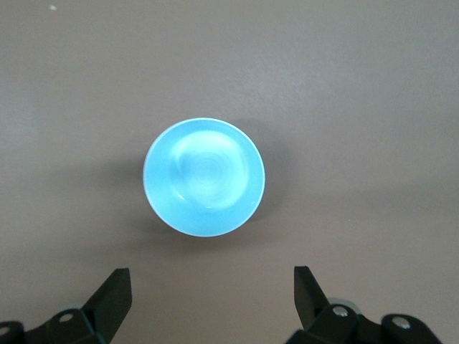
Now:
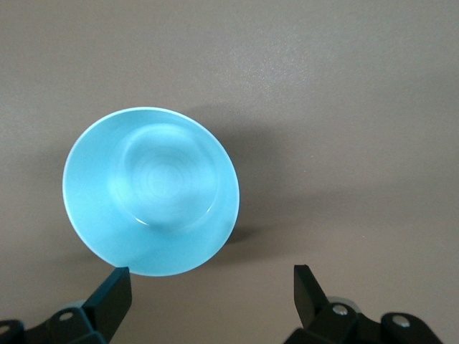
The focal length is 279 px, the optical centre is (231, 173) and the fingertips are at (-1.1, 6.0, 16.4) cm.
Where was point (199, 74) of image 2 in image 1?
[237, 97]
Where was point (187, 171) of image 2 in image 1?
[225, 168]
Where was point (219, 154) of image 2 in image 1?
[251, 155]
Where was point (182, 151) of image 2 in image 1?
[223, 153]
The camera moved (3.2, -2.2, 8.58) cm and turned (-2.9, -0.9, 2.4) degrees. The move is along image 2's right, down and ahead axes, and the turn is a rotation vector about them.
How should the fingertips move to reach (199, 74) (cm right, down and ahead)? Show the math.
Same point in image 1: (237, 97)
Lens distortion: small
Without the rotation = (237, 97) rotated by (2.9, 0.9, -2.4) degrees = (238, 81)
Parallax in x = 238 - 199 = 39 px
Pixels from centre = 238 - 231 = 7 px
Depth = (focal length × move right - pixels from centre × move ahead) / parallax = (279 × 3.2 - 7 × 8.58) / 39 = (892.8 - 60.06) / 39 = 832.74 / 39 = 21.4 cm
Right of the camera = (x - centre x) × depth / focal length = (199 - 231) × 21.4 / 279 = -2.5 cm
Down from the camera = (y - centre y) × depth / focal length = (74 - 173) × 21.4 / 279 = -7.6 cm
From the fingertips = (right, down, depth) - fingertips = (-2.5, -7.6, 21.4) - (-1.1, 6.0, 16.4) = (-1.4, -13.6, 5.0) cm
Between the fingers? no
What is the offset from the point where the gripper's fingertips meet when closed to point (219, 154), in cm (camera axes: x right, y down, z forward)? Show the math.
Same point in image 1: (251, 155)
Lens distortion: small
Without the rotation = (251, 155) rotated by (2.9, 0.9, -2.4) degrees = (254, 140)
Parallax in x = 254 - 219 = 35 px
Pixels from centre = 254 - 231 = 23 px
Depth = (focal length × move right - pixels from centre × move ahead) / parallax = (279 × 3.2 - 23 × 8.58) / 35 = (892.8 - 197.34) / 35 = 695.46 / 35 = 19.9 cm
Right of the camera = (x - centre x) × depth / focal length = (219 - 231) × 19.9 / 279 = -0.9 cm
Down from the camera = (y - centre y) × depth / focal length = (154 - 173) × 19.9 / 279 = -1.4 cm
From the fingertips = (right, down, depth) - fingertips = (-0.9, -1.4, 19.9) - (-1.1, 6.0, 16.4) = (0.2, -7.4, 3.5) cm
Between the fingers? no
